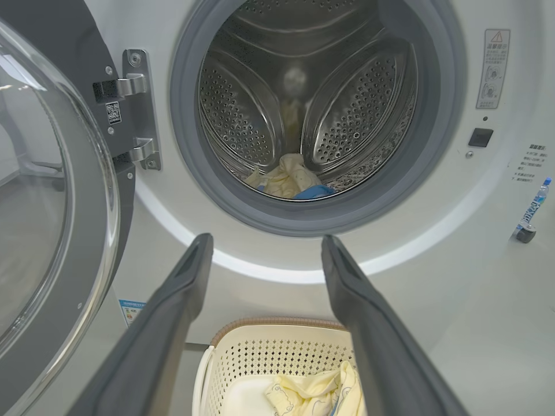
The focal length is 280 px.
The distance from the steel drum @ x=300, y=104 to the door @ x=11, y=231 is 57.4 cm.
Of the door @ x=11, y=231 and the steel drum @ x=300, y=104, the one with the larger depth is the steel drum.
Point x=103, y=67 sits 24.8 cm from the camera.
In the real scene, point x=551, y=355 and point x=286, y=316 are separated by 65.0 cm, point to point.
